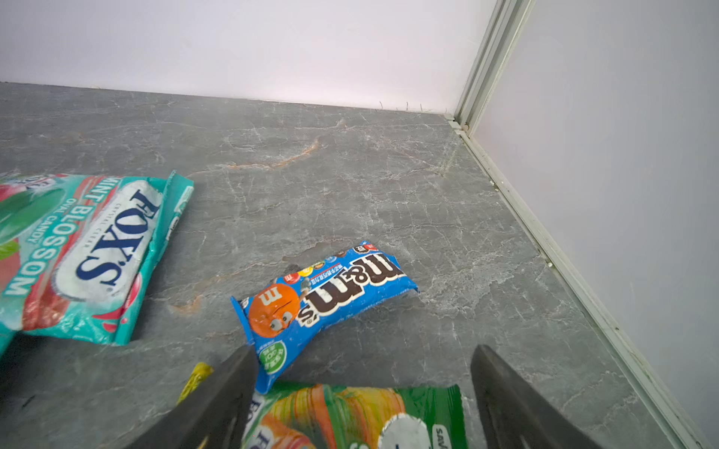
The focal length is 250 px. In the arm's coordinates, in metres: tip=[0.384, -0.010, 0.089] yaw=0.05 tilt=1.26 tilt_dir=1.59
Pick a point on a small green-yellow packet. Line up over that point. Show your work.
Small green-yellow packet: pixel (350, 420)
Going straight down, the gripper lands at: (349, 397)
Gap right in the image ~ 0.001 m
Gap up in the image ~ -0.009 m
Image right, in the arm's axes = (cos(yaw), sin(yaw)) = (cos(0.05), sin(0.05)) = (0.999, 0.050)
Image up, in the arm's axes = (-sin(yaw), cos(yaw)) = (-0.050, 0.999)
Move = gap right * image right + gap up * image up = 0.001 * (0.999, 0.050) + (-0.009) * (-0.050, 0.999) = (0.001, -0.009) m
New position = tip + move = (0.384, -0.010) + (0.001, -0.009) = (0.385, -0.019) m
Distance to move = sqrt(0.001**2 + (-0.009)**2) = 0.009 m
Lined up to begin with (within 0.02 m)? 0.009 < 0.02, so yes
